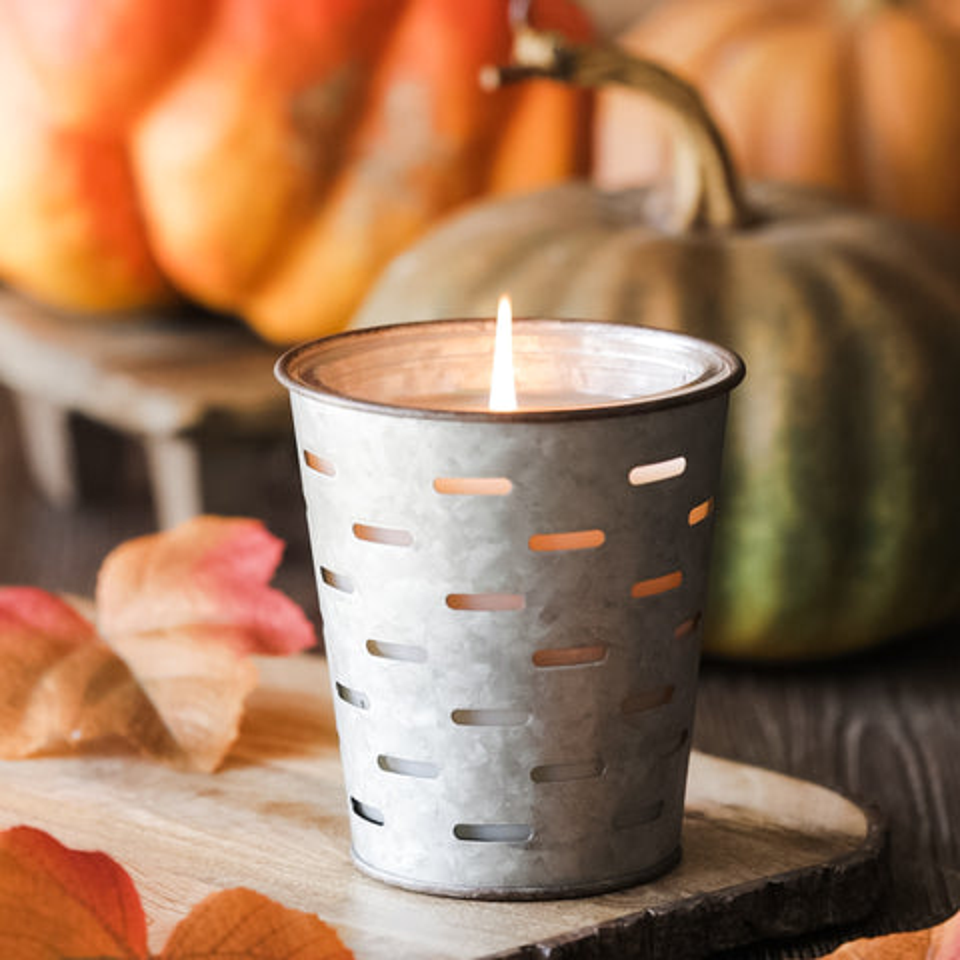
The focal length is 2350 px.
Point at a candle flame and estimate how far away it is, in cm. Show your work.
Position in the image: (503, 359)
Edge pixels: (503, 411), (505, 295)
Apparent span = sqrt((505 - 503)^2 + (411 - 295)^2) = 116 px
Physical span: about 2.3 cm
Distance = focal length * physical span / apparent span = 2350 * 2.3 / 116 = 46.6 cm
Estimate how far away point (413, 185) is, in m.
0.81
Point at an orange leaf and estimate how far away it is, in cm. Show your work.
Position in the image: (203, 587)
Edge pixels: (99, 577), (303, 613)
Apparent span = sqrt((303 - 99)^2 + (613 - 577)^2) = 207 px
Physical span: about 4.9 cm
Distance = focal length * physical span / apparent span = 2350 * 4.9 / 207 = 55.6 cm
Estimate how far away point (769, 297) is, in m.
0.64
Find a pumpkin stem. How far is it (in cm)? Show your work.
Position in the image: (681, 103)
Edge pixels: (521, 23), (751, 217)
Apparent span = sqrt((751 - 521)^2 + (217 - 23)^2) = 301 px
Physical span: about 8.6 cm
Distance = focal length * physical span / apparent span = 2350 * 8.6 / 301 = 67.1 cm
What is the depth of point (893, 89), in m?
0.79
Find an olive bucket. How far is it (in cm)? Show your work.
Position in the image: (511, 593)
Edge pixels: (519, 321), (519, 897)
Apparent span = 897 - 321 = 576 px
Physical span: about 11.2 cm
Distance = focal length * physical span / apparent span = 2350 * 11.2 / 576 = 45.7 cm
